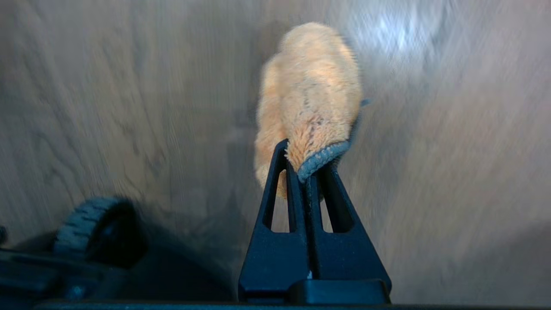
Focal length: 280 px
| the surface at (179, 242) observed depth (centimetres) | 59 |
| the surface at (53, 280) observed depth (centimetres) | 36 |
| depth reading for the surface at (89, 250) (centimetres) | 45 |
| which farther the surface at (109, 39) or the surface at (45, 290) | surface at (109, 39) |
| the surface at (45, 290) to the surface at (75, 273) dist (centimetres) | 4 |
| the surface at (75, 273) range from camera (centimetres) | 39 |
